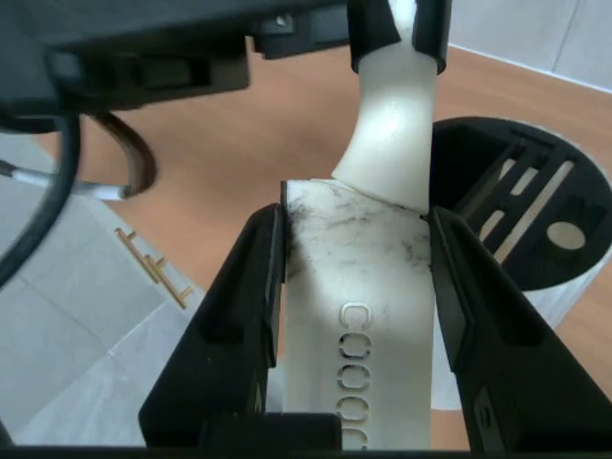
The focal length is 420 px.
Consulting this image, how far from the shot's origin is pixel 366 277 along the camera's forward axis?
0.138 m

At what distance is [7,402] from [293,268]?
1330mm

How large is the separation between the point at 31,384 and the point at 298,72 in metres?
1.087

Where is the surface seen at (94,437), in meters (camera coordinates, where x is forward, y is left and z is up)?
(1.185, 0.588, -0.583)

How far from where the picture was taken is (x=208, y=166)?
1.955 ft

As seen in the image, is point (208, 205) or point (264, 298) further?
point (208, 205)

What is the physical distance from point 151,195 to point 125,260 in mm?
653

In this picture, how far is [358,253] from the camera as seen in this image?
141 millimetres

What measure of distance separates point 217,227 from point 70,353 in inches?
36.57

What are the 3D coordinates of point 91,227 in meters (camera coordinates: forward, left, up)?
(1.022, 0.515, 0.005)

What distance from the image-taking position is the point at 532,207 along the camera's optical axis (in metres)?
0.257

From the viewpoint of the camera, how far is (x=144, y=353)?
130.0cm

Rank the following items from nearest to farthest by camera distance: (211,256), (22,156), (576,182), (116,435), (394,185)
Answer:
(394,185)
(576,182)
(211,256)
(22,156)
(116,435)

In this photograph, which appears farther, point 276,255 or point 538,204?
point 538,204

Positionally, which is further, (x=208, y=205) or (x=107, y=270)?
(x=107, y=270)

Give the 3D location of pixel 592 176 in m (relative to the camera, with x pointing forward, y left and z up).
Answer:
(0.252, -0.180, 0.033)

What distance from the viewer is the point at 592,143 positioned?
1.654 feet

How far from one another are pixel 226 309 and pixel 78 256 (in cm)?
108.4

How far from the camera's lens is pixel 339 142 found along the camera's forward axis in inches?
22.93

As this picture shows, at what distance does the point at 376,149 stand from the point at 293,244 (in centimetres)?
4.4

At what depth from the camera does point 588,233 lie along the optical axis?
23.9 centimetres

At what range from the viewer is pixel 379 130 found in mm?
143

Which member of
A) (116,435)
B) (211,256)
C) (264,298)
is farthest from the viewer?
(116,435)
